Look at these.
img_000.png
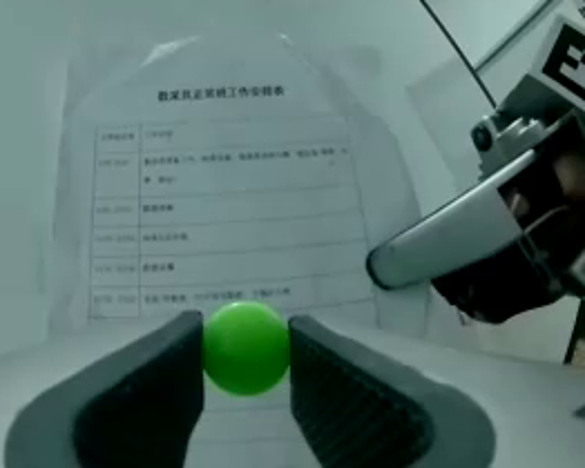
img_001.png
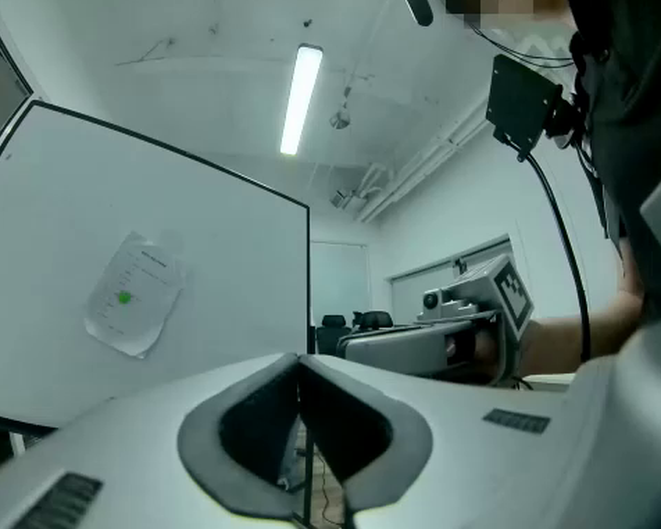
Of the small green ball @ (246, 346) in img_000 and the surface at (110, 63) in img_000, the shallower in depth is the small green ball @ (246, 346) in img_000.
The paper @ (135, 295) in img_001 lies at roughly 378 mm from the camera.
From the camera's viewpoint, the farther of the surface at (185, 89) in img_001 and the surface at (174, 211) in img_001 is the surface at (185, 89) in img_001.
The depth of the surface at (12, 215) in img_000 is 148 mm.
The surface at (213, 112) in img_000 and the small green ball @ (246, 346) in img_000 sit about 175 mm from each other.
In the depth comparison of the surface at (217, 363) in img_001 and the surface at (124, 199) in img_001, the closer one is the surface at (124, 199) in img_001.
